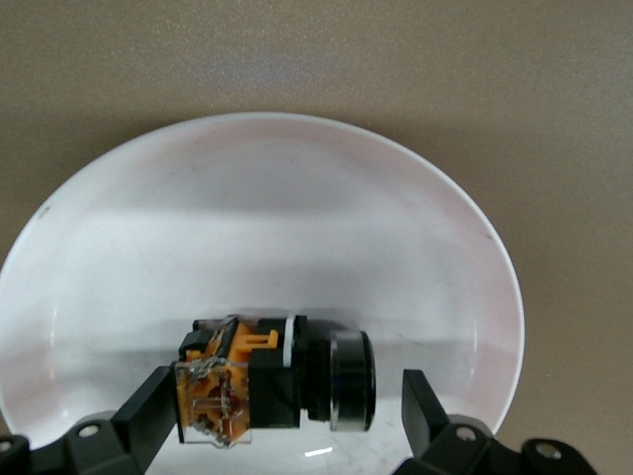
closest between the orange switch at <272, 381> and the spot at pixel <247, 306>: orange switch at <272, 381>
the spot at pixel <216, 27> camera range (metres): 0.12
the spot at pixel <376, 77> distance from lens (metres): 0.13
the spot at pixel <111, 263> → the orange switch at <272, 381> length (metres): 0.07
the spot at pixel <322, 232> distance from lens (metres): 0.14
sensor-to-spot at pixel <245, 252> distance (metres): 0.14
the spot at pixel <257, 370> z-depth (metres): 0.12
